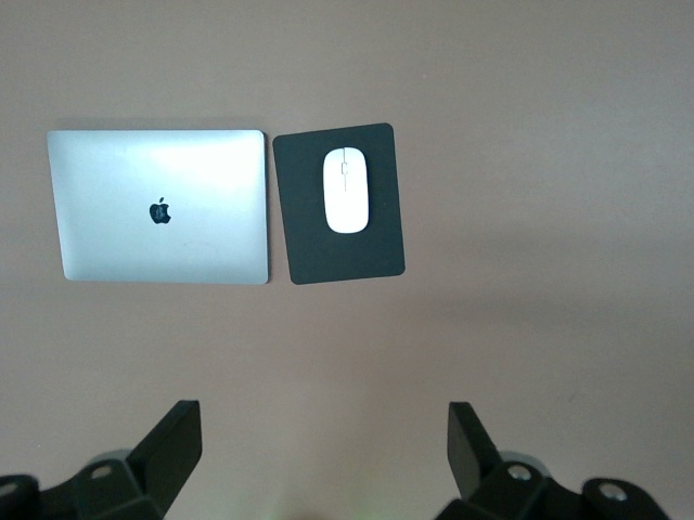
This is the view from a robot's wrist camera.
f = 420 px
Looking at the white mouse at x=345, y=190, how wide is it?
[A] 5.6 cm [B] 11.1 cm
[A] 5.6 cm
